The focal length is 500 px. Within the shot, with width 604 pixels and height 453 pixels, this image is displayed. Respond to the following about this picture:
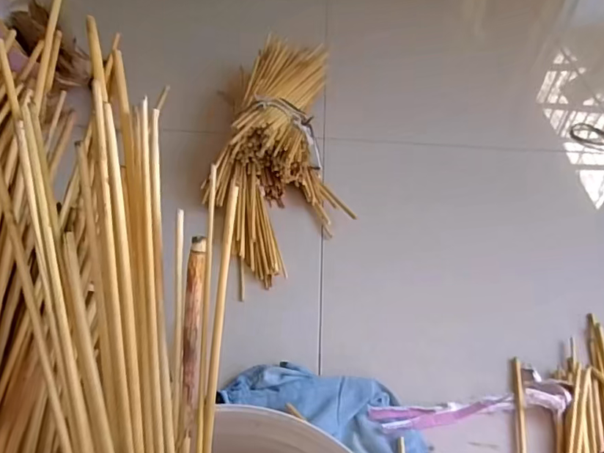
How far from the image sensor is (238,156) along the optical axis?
3.653ft

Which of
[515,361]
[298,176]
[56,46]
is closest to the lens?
[56,46]

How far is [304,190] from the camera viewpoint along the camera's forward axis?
1.128 metres

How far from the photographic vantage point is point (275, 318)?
3.066 ft

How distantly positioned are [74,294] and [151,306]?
0.062m

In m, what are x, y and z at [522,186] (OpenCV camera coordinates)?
(0.628, -0.114, 1.458)

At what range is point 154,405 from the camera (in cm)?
38.6

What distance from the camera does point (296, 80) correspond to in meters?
1.264

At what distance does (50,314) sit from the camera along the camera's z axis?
0.373m

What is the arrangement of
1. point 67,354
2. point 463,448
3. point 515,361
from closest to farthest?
point 67,354
point 463,448
point 515,361

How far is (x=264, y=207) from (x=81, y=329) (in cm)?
73.4

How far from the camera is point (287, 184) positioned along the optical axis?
3.724 feet

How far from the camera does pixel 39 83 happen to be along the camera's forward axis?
51.6cm

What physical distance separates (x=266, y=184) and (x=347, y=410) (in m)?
0.536

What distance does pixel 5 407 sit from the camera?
0.430 meters

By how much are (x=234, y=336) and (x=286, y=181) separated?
39.0 centimetres

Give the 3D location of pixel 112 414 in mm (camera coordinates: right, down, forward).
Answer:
(-147, 145, 379)

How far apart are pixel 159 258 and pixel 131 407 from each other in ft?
0.388

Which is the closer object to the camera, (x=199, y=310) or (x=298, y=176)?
(x=199, y=310)

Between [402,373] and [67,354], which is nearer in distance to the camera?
[67,354]

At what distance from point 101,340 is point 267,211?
28.75 inches

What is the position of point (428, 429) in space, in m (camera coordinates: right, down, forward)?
(0.200, 0.322, 0.802)
